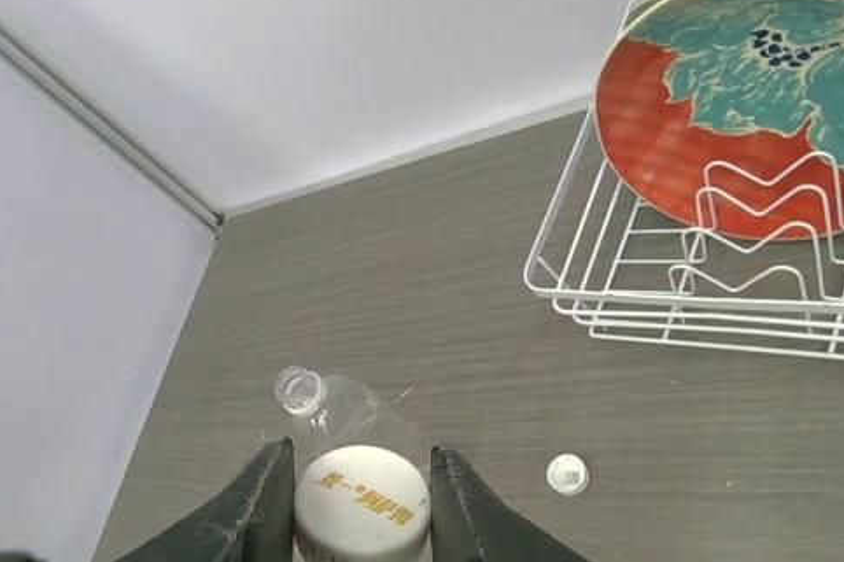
If this photo were cropped to just its left half, would most of the plate at (759, 69) survive the crop?
a. no
b. yes
a
Should a centred tool travel towards or away from the left side of the frame to grab the plate at (759, 69)?
a. away from
b. towards
a
